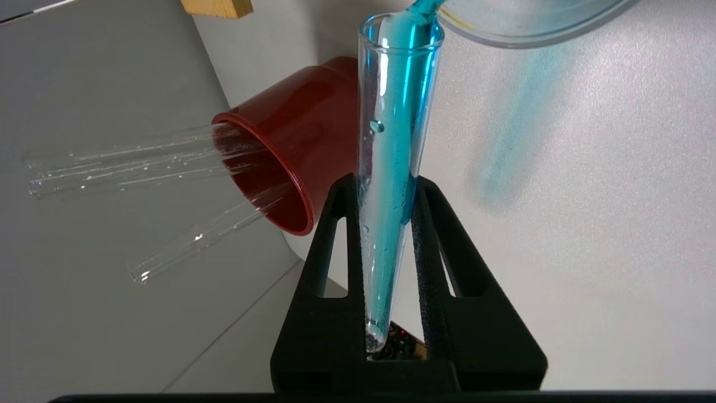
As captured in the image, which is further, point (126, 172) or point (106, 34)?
point (126, 172)

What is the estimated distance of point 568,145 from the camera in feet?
0.557

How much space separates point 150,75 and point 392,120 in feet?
1.048

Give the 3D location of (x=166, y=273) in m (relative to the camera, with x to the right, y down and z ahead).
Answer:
(-0.219, 0.087, 0.418)

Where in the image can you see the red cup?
(279, 156)

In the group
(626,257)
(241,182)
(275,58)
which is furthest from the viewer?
(275,58)

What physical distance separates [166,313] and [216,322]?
0.085 metres

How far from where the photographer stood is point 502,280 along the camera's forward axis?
0.867 ft

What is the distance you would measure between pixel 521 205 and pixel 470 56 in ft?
0.299

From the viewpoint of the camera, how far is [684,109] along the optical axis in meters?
0.132

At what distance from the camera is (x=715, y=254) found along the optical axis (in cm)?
15.5

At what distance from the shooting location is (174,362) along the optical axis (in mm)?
473

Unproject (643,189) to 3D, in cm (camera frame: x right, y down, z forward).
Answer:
(12.8, -0.4, 15.8)

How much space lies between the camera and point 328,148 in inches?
7.40

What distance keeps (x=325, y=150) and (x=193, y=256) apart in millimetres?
324

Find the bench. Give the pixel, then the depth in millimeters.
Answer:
[587, 223], 188 millimeters

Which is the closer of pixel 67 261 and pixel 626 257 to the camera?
pixel 626 257

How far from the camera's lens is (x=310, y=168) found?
180mm

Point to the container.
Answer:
(526, 26)

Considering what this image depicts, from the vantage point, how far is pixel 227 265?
48.5 cm
